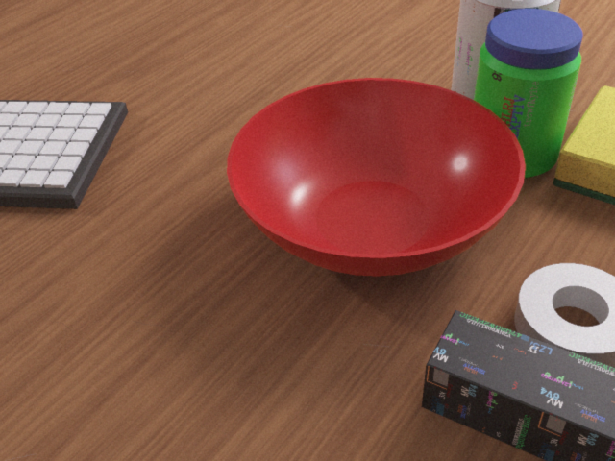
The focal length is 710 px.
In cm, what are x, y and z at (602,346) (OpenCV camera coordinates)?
(16.4, 6.4, 39.1)

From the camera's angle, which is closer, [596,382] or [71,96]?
[596,382]

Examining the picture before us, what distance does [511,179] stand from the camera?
0.457m

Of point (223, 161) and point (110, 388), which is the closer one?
point (110, 388)

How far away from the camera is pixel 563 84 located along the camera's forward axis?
18.70 inches

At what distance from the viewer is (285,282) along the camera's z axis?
46.5 centimetres

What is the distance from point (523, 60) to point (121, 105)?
33.6 cm

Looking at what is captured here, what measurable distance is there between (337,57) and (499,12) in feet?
0.659

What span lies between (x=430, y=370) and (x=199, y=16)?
52.8 cm

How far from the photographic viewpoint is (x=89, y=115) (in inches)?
23.38

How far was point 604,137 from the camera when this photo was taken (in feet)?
1.675

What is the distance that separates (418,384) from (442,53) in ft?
1.252

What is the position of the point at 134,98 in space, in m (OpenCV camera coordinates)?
(-0.158, -0.120, 0.643)

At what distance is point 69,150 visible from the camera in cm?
55.8

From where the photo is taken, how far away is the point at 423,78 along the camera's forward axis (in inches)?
25.35

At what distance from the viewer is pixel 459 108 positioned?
1.686ft

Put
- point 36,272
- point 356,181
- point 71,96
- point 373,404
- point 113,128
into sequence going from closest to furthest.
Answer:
point 373,404
point 36,272
point 356,181
point 113,128
point 71,96

